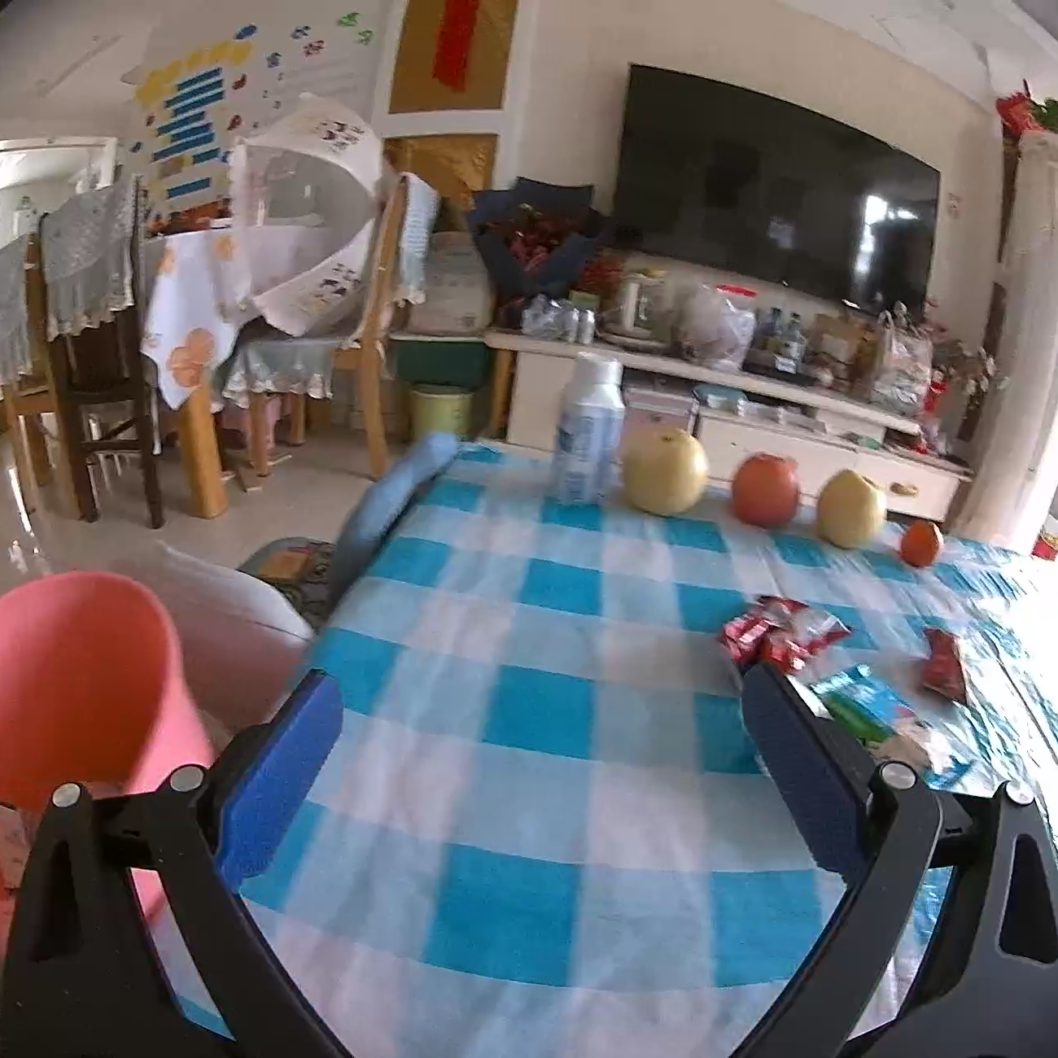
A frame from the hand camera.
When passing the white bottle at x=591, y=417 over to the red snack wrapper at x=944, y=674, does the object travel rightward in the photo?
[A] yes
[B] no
[A] yes
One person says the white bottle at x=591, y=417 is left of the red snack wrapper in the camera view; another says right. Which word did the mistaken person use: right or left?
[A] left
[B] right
[B] right
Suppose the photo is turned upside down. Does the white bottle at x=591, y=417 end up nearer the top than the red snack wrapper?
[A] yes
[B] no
[B] no
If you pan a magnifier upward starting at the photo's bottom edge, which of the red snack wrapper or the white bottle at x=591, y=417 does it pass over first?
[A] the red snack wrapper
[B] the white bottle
[A] the red snack wrapper
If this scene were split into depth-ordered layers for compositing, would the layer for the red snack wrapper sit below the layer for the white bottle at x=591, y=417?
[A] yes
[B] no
[B] no
